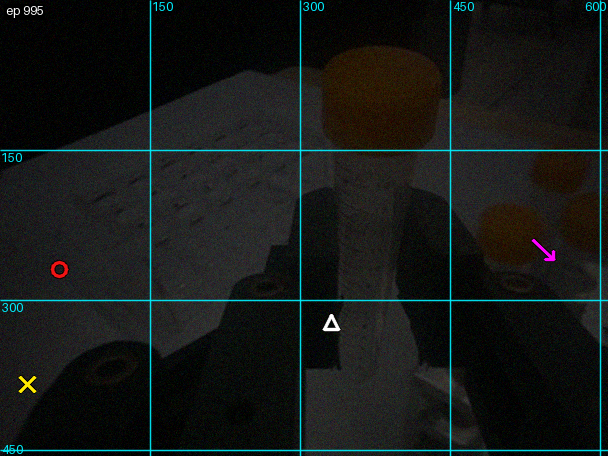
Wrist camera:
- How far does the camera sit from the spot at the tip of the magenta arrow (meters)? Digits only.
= 0.150
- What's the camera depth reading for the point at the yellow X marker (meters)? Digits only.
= 0.251
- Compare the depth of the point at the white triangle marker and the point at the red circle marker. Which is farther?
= point at the red circle marker
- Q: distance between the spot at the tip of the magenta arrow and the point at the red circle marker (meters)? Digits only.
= 0.331
